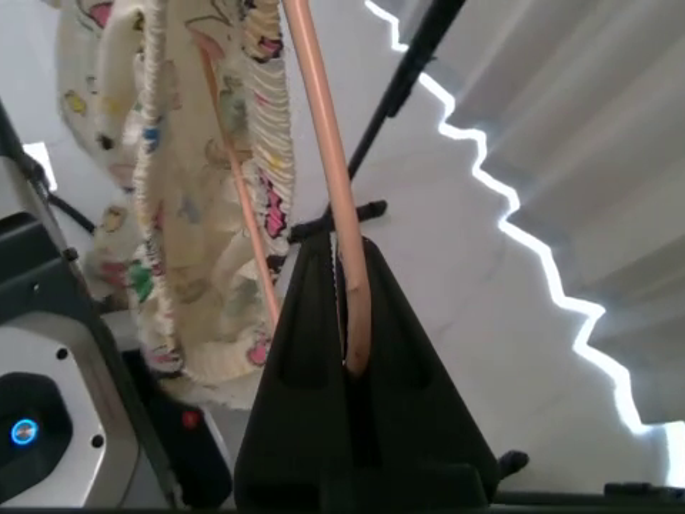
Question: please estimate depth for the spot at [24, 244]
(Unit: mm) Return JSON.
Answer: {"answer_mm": 299}

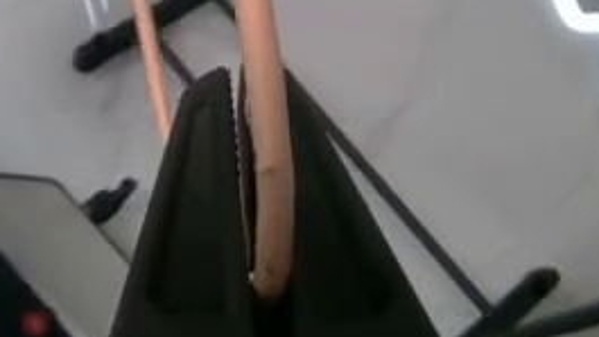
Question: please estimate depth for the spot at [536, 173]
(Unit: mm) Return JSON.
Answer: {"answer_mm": 1310}

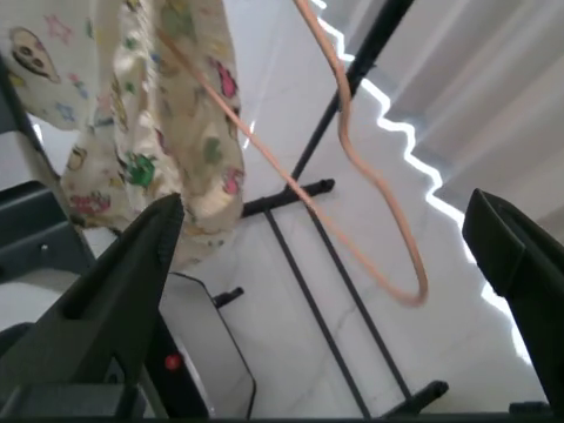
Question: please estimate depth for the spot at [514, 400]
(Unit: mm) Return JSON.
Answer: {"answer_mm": 1143}

